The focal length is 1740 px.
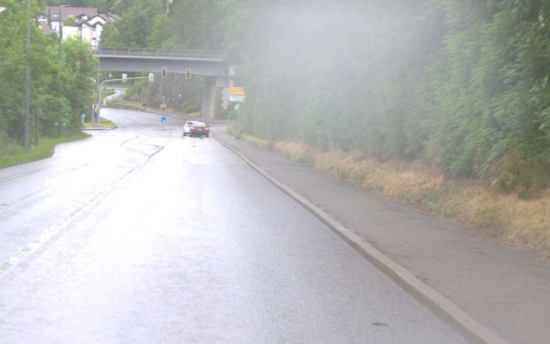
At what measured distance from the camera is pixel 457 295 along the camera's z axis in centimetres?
1439

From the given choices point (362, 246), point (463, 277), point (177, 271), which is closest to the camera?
point (463, 277)

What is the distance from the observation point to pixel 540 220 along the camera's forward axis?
2274 cm

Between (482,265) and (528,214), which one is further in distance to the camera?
(528,214)

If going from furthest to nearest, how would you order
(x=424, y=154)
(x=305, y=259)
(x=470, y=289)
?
(x=424, y=154)
(x=305, y=259)
(x=470, y=289)

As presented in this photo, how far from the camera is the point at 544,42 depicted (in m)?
25.5

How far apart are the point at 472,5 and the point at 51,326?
69.7ft

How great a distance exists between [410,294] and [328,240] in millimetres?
6472

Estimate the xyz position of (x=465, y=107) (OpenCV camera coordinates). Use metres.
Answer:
(3.51, -1.18, 32.10)

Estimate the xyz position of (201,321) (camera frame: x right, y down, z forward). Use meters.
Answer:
(-0.57, 1.15, 13.42)

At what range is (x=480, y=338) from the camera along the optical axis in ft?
39.2

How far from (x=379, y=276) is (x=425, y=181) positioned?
19.4 m

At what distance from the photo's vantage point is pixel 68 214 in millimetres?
27044

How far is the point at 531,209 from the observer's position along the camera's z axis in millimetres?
24559

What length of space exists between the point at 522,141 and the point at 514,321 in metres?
15.9

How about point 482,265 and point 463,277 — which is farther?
point 482,265

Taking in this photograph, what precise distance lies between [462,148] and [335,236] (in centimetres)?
1079

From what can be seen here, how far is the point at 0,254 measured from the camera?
1926 cm

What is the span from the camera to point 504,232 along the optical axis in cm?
2422

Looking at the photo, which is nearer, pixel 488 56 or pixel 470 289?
pixel 470 289

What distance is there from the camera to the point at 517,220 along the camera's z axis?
24.3 metres

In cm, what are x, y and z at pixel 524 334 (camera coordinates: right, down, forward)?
(172, 111, 1206)

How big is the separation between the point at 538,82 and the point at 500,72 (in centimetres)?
383
